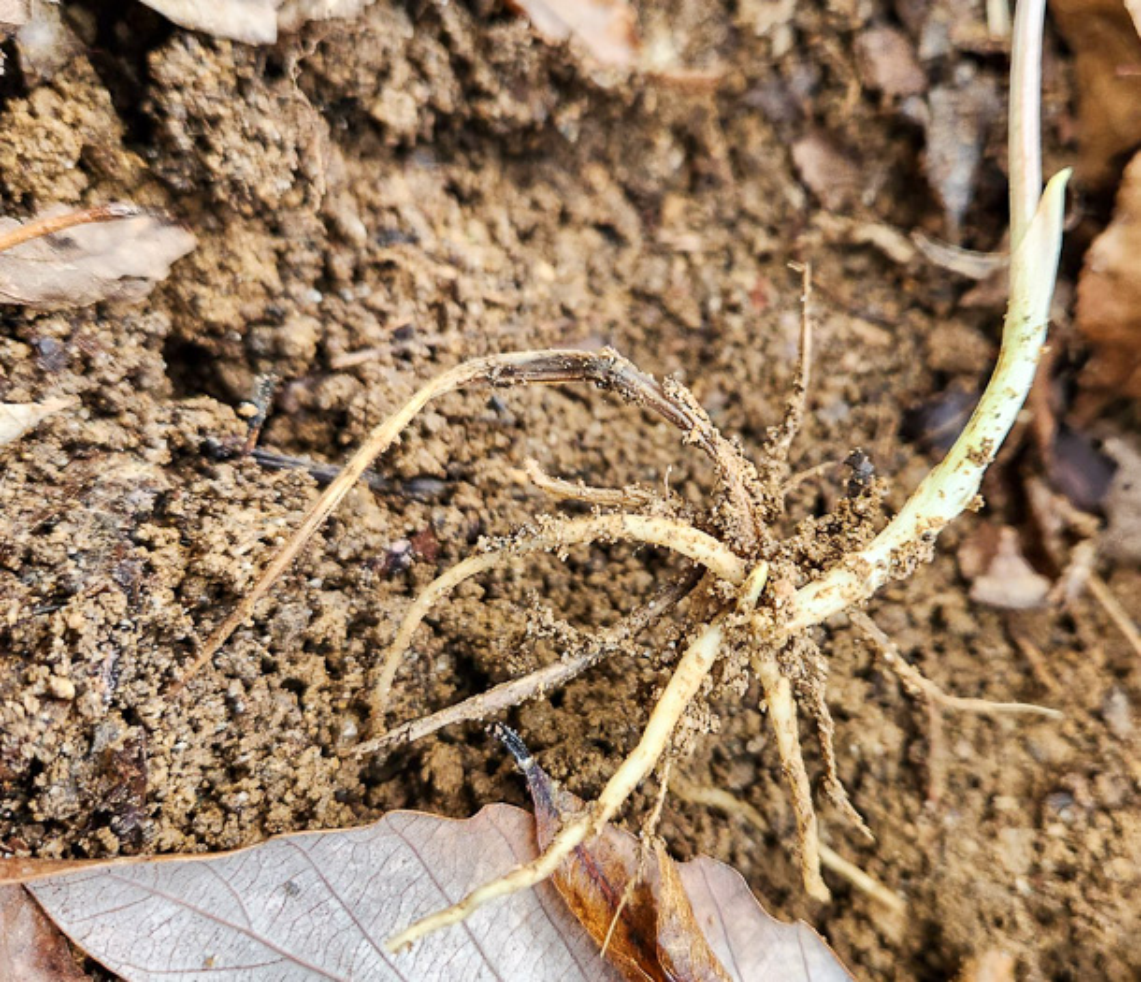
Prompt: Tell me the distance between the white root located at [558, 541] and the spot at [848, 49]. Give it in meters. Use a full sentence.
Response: The vector from the white root located at [558, 541] to the spot at [848, 49] has a length of 0.073 meters.

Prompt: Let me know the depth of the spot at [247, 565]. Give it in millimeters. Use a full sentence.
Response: The spot at [247, 565] has a depth from the camera of 101 millimeters.

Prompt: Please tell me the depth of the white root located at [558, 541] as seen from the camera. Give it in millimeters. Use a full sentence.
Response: The white root located at [558, 541] sits 103 millimeters from the camera.

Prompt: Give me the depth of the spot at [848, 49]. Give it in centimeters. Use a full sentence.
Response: The distance between the lens and the spot at [848, 49] is 13.4 centimeters.

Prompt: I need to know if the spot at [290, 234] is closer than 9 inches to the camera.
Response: Yes.

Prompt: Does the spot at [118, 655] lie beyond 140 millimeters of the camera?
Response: No.

